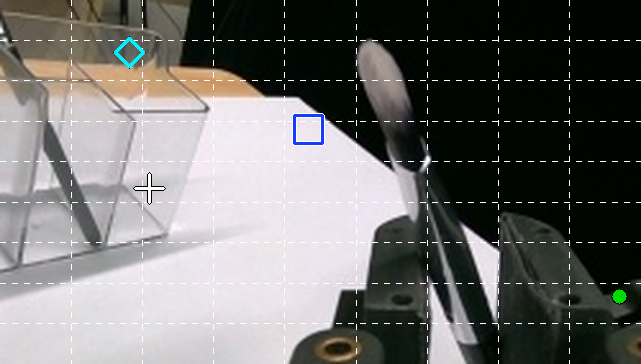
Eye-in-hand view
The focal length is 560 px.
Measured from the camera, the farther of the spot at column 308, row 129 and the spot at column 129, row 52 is the spot at column 308, row 129.
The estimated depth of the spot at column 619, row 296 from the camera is 16 cm.
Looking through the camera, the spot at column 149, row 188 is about 31 cm away.
